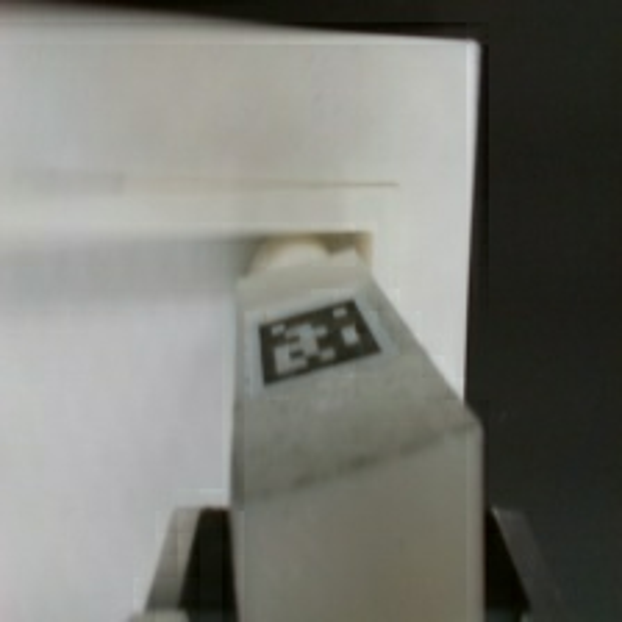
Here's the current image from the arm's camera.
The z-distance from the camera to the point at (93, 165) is 0.104 m.
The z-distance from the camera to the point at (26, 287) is 0.130 m.
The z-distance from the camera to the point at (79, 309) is 0.133 m.
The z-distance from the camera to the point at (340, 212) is 0.113 m.
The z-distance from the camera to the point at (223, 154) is 0.108 m.
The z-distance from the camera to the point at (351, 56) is 0.108 m.
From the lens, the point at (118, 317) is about 0.135 m away.
